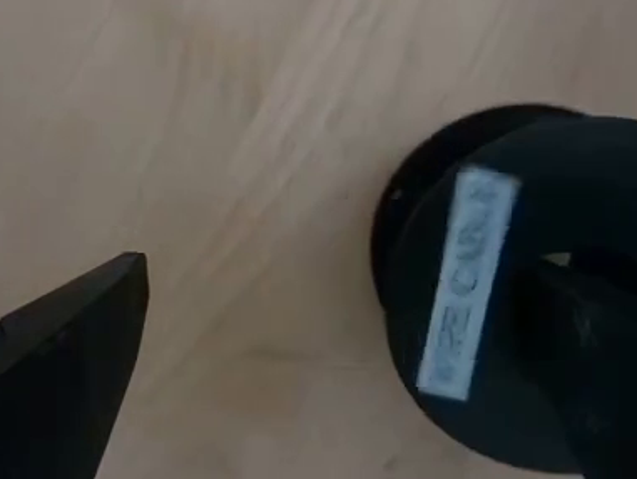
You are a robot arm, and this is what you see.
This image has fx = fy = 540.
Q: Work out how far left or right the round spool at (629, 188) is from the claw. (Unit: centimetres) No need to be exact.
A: Estimate: 5 cm right.
